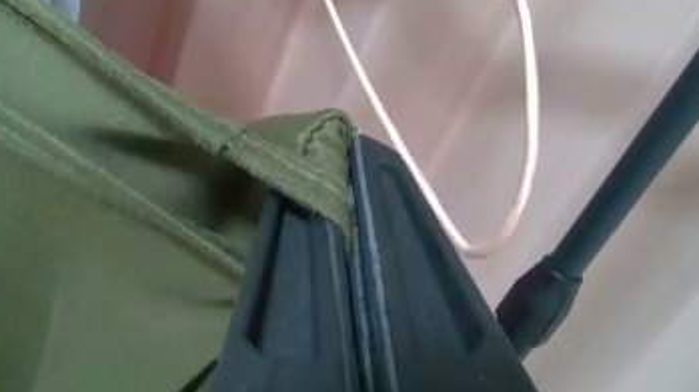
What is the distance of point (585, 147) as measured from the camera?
596 millimetres

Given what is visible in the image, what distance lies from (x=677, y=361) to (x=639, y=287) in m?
0.088

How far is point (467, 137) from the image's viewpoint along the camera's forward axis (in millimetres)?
616

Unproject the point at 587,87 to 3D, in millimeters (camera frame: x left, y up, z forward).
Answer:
(-203, 94, 574)

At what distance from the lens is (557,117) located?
0.592 m

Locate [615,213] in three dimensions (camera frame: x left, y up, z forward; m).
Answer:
(-0.137, -0.009, 0.349)

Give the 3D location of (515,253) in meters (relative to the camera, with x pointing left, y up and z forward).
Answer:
(-0.162, -0.056, 0.656)

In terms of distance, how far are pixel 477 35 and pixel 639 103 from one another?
147 millimetres

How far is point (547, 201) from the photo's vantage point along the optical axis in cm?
62.6

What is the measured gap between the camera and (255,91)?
668 mm

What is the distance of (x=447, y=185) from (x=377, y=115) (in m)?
0.097

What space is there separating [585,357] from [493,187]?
20.9 centimetres

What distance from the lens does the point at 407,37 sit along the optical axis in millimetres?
589

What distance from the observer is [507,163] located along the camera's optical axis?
620 millimetres

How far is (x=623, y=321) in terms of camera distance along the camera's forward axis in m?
0.660

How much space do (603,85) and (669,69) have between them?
0.166ft

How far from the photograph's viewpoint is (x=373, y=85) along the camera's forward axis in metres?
0.624

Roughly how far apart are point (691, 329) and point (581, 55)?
0.941 feet
